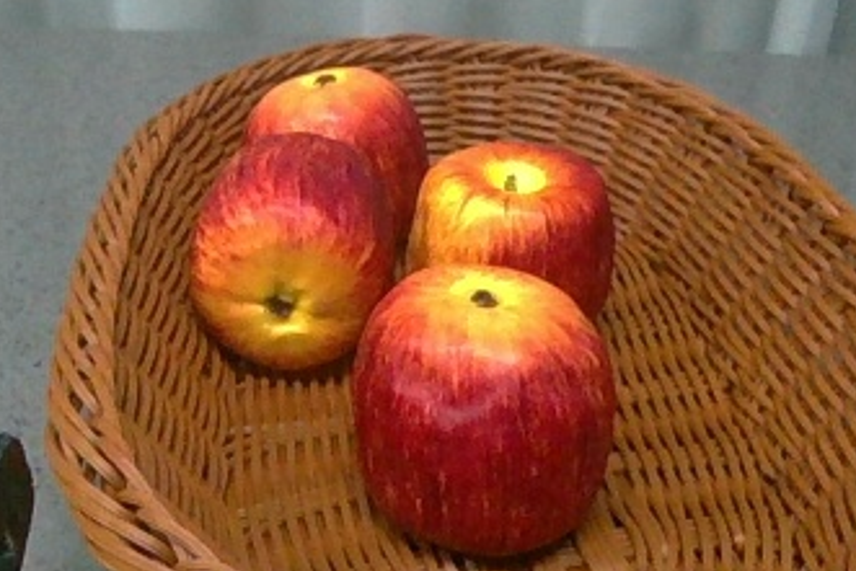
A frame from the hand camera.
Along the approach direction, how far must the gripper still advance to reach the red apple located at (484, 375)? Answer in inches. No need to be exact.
Along where the gripper points, the separation between its tips and the red apple located at (484, 375) is 5 inches.
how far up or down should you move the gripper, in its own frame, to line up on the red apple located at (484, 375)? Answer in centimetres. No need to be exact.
The gripper's vertical error to the red apple located at (484, 375), expressed in its own frame, is 8 centimetres down.
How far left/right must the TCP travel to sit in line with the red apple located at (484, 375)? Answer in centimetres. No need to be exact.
Relative to the jaws, the side-to-side position of the red apple located at (484, 375) is 2 centimetres to the right.
